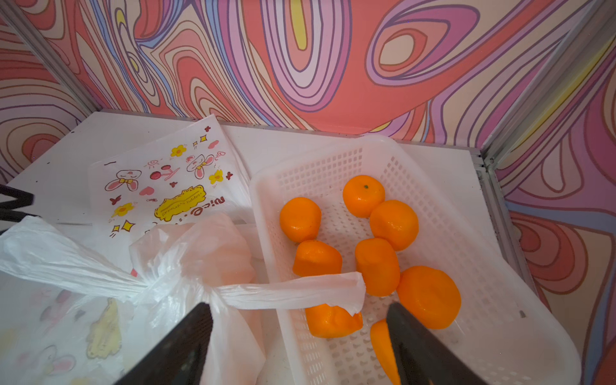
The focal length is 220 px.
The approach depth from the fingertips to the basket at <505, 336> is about 3.5 in.
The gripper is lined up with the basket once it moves 9.1 in right and 6.1 in down.
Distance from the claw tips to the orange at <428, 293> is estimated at 10.3 in.
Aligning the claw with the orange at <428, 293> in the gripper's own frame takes 6.7 in right and 5.8 in down.
